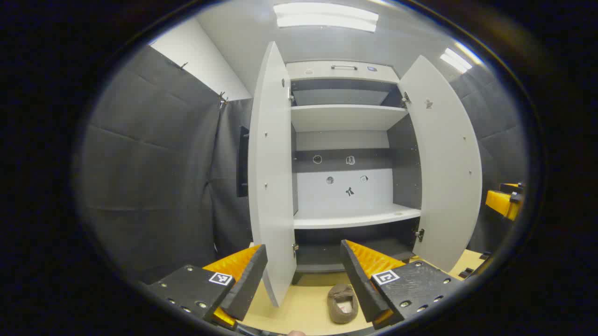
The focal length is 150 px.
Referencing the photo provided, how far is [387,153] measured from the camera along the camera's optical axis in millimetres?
672

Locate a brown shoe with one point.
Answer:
[342, 303]

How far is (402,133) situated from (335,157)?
0.36 metres

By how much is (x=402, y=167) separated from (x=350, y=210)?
335 millimetres

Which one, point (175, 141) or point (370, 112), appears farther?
point (175, 141)

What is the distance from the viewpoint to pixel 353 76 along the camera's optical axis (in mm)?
508

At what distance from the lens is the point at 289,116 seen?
51.2 centimetres

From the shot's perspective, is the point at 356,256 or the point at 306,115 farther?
the point at 306,115

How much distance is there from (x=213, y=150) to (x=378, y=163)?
1219 millimetres

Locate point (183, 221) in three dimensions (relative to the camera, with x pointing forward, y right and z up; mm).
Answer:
(714, -774, -398)

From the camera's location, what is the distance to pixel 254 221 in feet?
0.67

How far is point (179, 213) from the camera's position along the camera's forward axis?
706mm

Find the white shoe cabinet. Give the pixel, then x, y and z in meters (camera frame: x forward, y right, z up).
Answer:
[343, 116], at (0.587, 0.191, 0.257)

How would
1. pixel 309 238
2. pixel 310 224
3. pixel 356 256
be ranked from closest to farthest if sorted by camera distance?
pixel 356 256 → pixel 310 224 → pixel 309 238

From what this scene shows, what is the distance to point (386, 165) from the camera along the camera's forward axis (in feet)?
2.19

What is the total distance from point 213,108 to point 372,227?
64.50 inches

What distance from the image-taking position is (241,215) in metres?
1.02

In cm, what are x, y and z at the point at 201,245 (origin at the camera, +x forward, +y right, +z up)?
(78.8, -71.8, -63.3)

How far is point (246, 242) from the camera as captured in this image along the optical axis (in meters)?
0.99
